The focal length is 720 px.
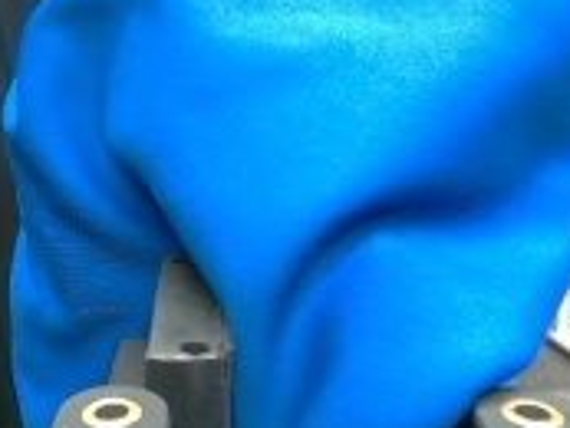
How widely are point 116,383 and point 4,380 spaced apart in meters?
1.456

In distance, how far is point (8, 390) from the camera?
139.5 centimetres

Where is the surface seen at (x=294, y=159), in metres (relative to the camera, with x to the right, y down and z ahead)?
(0.001, -0.006, 0.079)

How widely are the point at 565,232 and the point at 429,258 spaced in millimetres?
18

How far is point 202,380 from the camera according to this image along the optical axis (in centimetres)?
7.5

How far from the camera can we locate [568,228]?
87 millimetres

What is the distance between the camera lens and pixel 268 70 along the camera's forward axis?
3.18 inches

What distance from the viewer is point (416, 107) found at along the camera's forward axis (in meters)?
0.079

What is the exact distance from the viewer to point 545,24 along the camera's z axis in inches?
3.20

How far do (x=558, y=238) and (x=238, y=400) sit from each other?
4.1cm

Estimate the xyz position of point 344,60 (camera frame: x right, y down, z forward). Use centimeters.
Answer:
(0.6, -1.7, 8.0)

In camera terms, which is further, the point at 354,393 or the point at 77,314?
the point at 77,314

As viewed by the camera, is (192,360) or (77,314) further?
(77,314)

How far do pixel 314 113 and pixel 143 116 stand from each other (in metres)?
0.020

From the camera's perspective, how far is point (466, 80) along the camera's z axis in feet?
0.260

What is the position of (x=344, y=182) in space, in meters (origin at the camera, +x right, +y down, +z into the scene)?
(0.006, -0.003, 0.078)

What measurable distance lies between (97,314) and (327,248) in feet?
0.119

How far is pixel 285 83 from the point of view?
0.264 feet

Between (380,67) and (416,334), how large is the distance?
2.9 cm

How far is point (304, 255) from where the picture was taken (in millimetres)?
79
